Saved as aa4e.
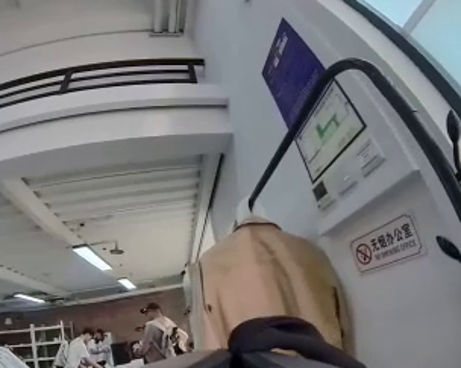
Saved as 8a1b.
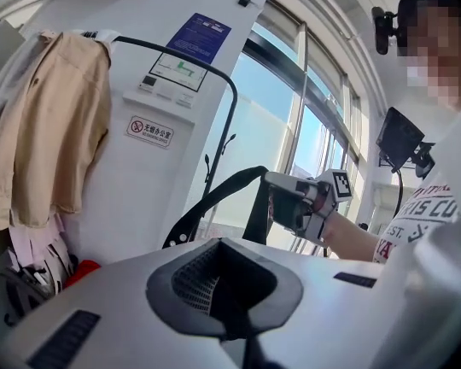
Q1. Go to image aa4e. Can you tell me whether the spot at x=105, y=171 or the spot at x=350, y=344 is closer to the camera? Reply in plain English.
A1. Of the spot at x=105, y=171 and the spot at x=350, y=344, the one in front from the camera's view is the spot at x=350, y=344.

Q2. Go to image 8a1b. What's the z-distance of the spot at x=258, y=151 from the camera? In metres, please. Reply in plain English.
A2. The estimated depth of the spot at x=258, y=151 from the camera is 1.31 meters.

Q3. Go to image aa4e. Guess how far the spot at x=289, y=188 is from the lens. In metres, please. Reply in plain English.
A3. The picture puts the spot at x=289, y=188 at a depth of 1.03 meters.

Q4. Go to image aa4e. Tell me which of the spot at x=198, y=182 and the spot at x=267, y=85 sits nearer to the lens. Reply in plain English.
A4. Of the spot at x=198, y=182 and the spot at x=267, y=85, the shallower in depth is the spot at x=267, y=85.

